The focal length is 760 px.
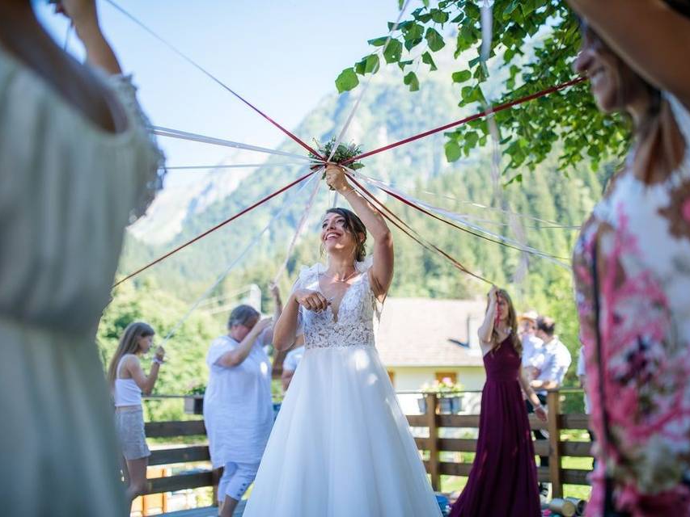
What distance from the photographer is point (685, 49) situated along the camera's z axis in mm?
1476

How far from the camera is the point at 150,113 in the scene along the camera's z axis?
163cm

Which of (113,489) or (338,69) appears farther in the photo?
(338,69)

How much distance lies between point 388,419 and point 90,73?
10.2 ft

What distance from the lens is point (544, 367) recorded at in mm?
9662

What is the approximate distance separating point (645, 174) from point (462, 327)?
172 feet

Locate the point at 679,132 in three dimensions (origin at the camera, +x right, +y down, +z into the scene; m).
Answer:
(0.66, -0.25, 1.51)

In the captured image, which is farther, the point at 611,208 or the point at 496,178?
the point at 496,178

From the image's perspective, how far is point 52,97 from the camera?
122 cm

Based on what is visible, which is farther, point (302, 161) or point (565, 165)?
point (565, 165)

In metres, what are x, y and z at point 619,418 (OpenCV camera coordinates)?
(0.53, 0.31, 1.46)

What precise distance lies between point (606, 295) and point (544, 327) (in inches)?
333

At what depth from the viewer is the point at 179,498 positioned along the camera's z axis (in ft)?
37.8

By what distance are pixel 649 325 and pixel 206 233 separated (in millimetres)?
3320

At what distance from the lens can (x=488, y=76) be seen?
466 centimetres

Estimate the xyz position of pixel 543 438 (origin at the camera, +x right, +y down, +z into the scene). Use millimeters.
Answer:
(2490, 2261, 9538)

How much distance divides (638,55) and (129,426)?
614cm

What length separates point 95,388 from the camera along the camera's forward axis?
132 centimetres

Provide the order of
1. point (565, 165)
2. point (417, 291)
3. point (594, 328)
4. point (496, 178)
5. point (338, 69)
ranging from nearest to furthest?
1. point (594, 328)
2. point (496, 178)
3. point (338, 69)
4. point (565, 165)
5. point (417, 291)

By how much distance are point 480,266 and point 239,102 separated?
247 feet

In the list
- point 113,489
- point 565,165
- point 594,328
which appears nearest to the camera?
point 113,489

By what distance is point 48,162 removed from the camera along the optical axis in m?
1.20

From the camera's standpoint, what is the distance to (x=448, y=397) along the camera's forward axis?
49.9 ft
